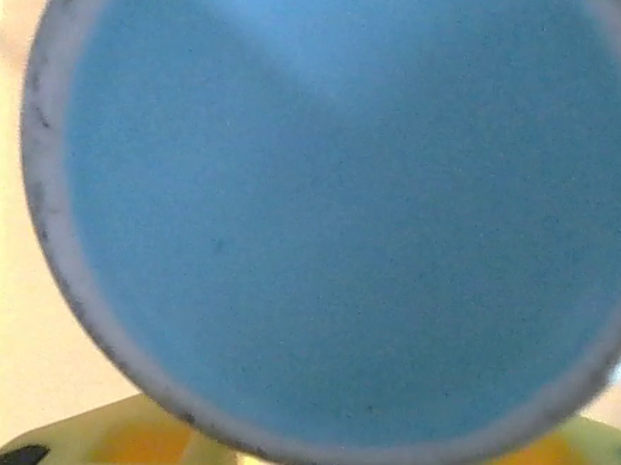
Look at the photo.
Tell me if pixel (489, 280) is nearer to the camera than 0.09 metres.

Yes

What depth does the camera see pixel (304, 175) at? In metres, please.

Around 0.05 metres

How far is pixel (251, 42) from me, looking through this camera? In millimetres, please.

Around 52 millimetres

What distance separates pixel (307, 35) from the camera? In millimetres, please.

Around 52 millimetres

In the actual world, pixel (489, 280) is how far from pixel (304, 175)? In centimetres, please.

Around 2 centimetres

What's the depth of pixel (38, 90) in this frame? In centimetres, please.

Around 5 centimetres

